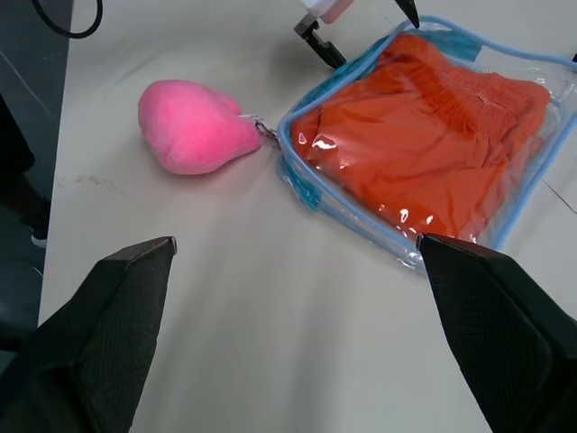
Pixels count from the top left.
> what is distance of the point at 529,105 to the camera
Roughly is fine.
~12 in.
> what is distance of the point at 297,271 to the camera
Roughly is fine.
~9 in.
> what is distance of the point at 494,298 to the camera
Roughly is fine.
~3 in.
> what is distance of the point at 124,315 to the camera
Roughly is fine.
~3 in.
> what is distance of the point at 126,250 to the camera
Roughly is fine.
~3 in.
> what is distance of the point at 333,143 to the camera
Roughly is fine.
~11 in.
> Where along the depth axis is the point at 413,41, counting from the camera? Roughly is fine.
~13 in.
